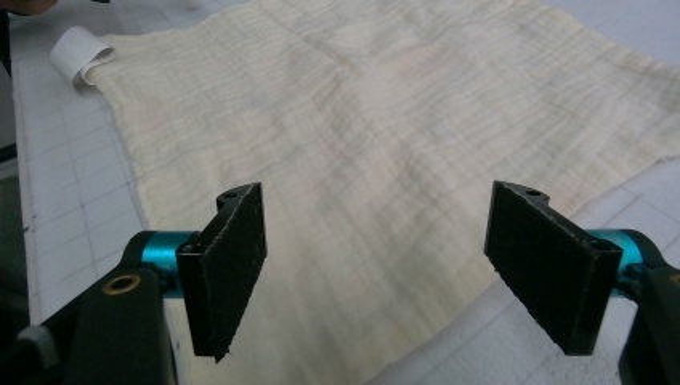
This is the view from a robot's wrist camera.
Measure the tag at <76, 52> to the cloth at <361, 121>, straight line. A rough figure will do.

Around 21 cm, point to point.

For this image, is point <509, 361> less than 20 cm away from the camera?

Yes

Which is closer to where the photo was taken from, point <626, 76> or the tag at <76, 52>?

Point <626, 76> sits closer.

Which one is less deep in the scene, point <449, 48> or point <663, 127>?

I'd say point <663, 127>.

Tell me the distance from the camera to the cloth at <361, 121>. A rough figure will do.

Its depth is about 20 cm.

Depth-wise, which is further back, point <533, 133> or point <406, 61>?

Point <406, 61>, I'd say.

